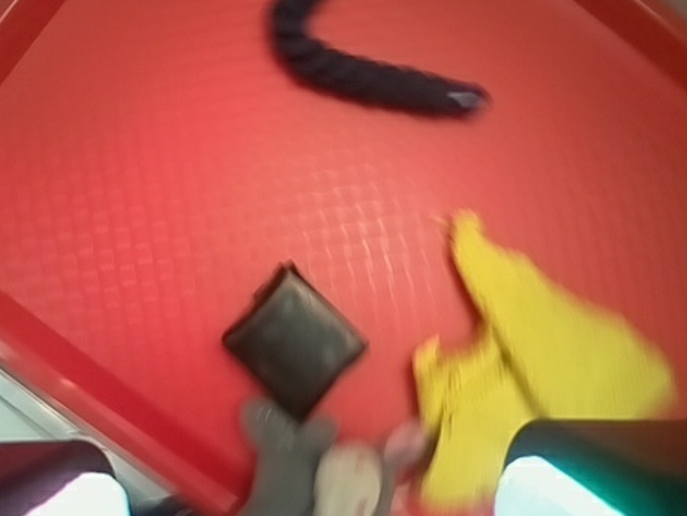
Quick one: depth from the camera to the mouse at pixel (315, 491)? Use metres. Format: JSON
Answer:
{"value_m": 0.202}
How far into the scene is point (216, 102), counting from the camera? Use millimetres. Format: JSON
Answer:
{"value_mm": 234}
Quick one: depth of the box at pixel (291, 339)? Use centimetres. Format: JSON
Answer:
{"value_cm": 21.9}
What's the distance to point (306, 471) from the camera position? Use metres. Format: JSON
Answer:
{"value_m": 0.203}
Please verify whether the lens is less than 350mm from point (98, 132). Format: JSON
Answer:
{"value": true}
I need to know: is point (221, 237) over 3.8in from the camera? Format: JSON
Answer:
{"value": true}
